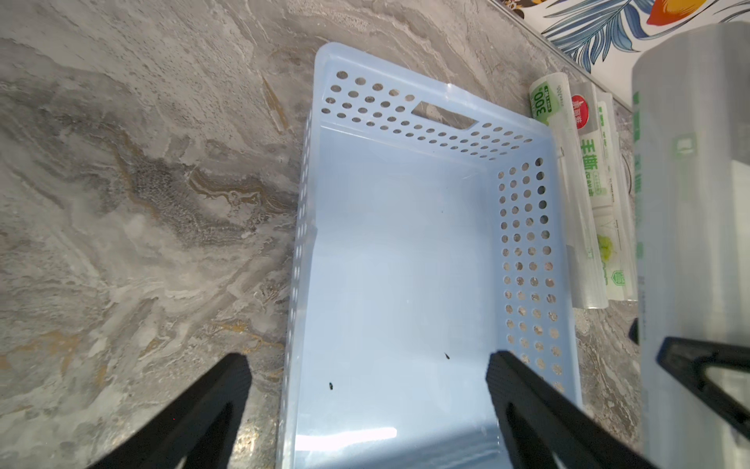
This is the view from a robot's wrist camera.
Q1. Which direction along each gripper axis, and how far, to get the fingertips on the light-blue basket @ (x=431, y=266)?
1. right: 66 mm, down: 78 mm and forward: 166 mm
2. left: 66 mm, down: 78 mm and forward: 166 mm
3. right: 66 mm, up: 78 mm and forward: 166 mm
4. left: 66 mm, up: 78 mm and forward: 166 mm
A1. 1. right: 66 mm, down: 78 mm and forward: 166 mm

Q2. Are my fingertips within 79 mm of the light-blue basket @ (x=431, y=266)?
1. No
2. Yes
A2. 1. No

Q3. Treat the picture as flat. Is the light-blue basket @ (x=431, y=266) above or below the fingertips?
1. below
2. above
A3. 2. above

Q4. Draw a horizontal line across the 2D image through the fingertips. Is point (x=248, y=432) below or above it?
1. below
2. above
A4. 1. below

